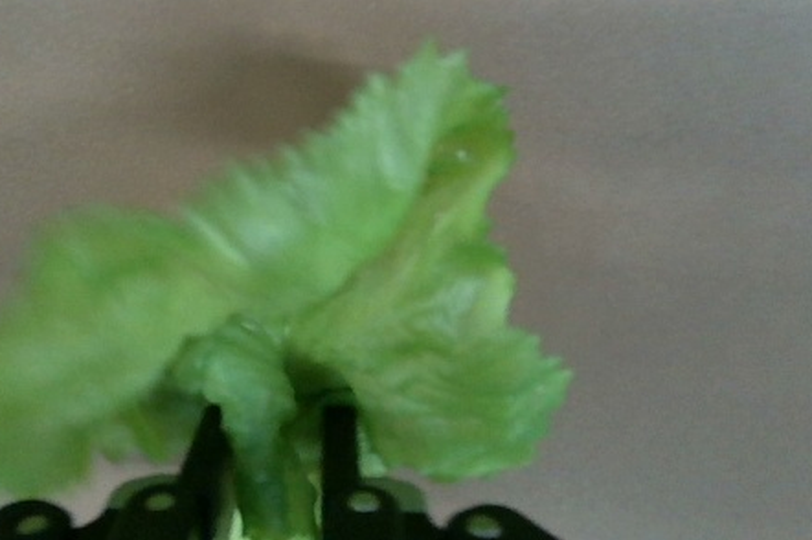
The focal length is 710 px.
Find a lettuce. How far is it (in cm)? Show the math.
Position in the image: (335, 267)
Endpoints: (0, 486), (502, 251)
Size in pixels = sqrt((502 - 0)^2 + (486 - 251)^2) = 554 px
Real size ≈ 10.1 cm
Distance from the camera = focal length * real size / size in pixels = 710 * 10.1 / 554 = 12.9 cm
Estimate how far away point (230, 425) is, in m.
0.126
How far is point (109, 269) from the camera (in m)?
0.123
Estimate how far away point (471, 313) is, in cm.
11.9
